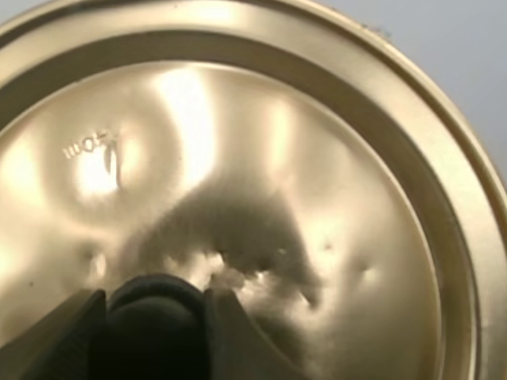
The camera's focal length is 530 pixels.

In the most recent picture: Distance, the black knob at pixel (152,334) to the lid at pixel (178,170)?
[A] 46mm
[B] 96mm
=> A
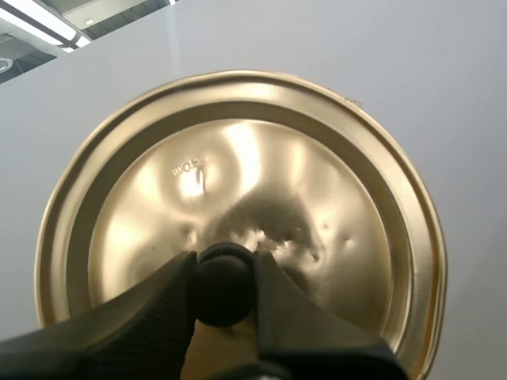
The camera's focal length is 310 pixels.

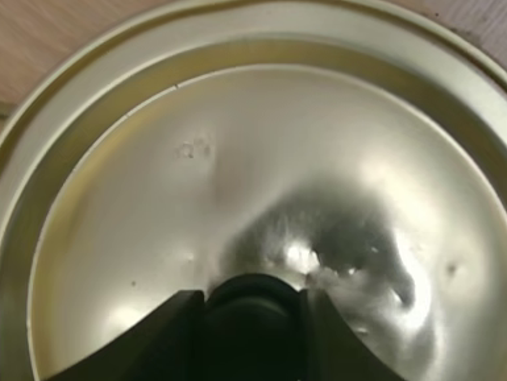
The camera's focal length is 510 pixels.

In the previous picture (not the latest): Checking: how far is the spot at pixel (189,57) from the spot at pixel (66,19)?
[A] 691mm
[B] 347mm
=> B
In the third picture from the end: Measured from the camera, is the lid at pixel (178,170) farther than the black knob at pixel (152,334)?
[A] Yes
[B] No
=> A
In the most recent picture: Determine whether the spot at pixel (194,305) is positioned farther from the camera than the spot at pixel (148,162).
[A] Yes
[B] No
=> B
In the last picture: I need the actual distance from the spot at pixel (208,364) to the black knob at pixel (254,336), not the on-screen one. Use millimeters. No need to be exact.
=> 12mm
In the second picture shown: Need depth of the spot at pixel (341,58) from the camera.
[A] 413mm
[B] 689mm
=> A
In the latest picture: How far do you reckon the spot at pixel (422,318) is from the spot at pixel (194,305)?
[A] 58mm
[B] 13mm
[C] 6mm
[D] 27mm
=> A
